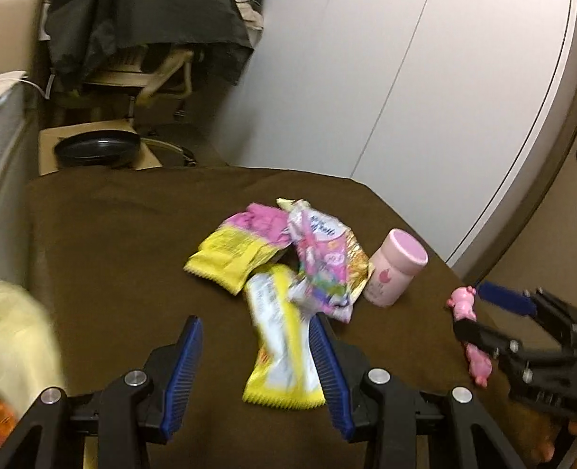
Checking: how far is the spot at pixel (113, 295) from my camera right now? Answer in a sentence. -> In this image, the depth of the spot at pixel (113, 295) is roughly 17.3 centimetres.
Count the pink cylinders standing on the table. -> One
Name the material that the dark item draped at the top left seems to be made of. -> Fabric
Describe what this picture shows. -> A gripper reaches over a brown surface with a small pile of colourful packets and a pink cylinder on it, with part of a pale round container at the left and another dark gripper at the right.
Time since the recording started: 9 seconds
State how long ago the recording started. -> 9 seconds
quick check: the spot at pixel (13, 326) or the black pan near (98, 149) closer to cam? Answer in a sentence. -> Of the spot at pixel (13, 326) and the black pan near (98, 149), the one in front from the camera's view is the spot at pixel (13, 326).
